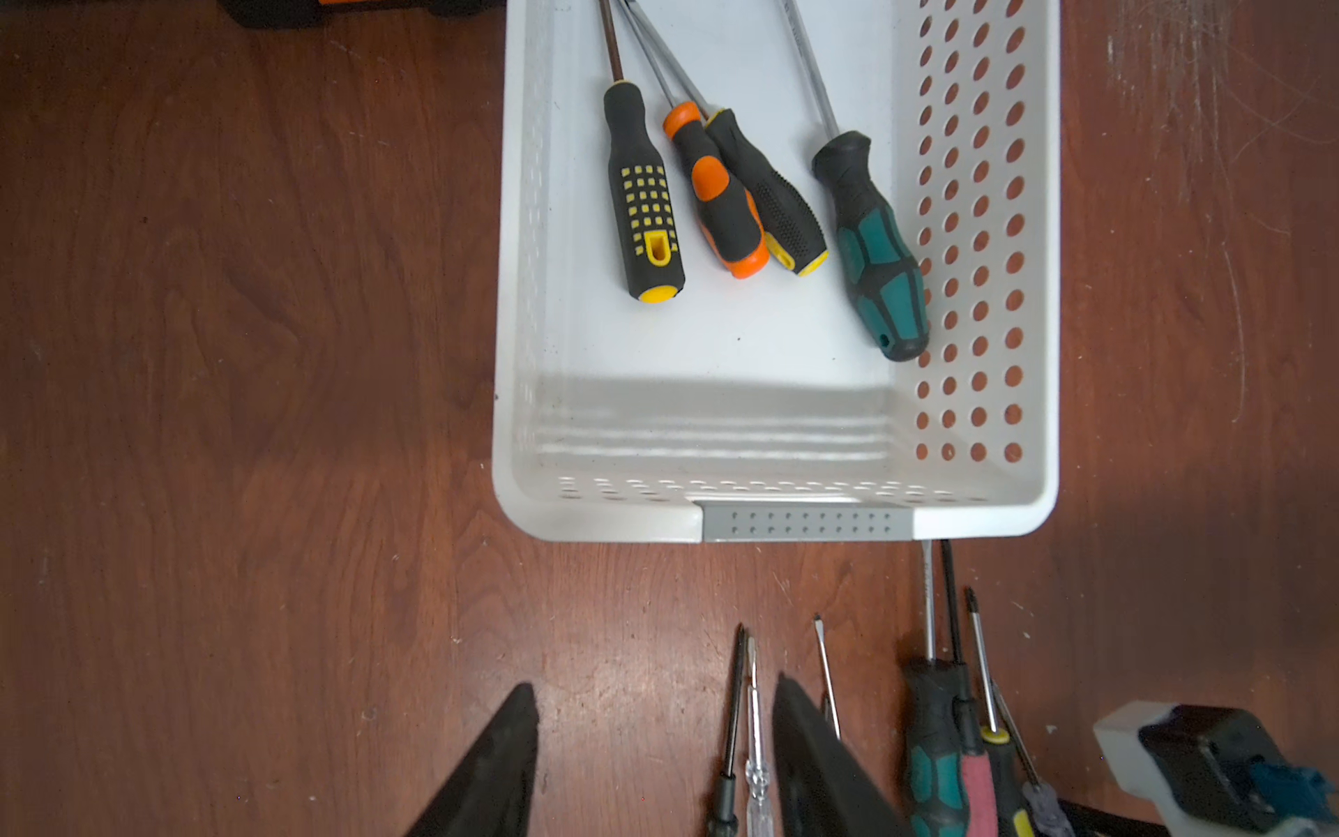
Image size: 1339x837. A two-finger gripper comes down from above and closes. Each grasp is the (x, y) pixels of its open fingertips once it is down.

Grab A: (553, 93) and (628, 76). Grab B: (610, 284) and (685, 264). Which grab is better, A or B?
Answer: B

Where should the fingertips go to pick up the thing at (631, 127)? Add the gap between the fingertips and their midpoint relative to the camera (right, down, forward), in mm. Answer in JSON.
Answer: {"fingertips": [[600, 245], [681, 226]], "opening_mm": 41, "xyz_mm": [-9, -87, 229]}

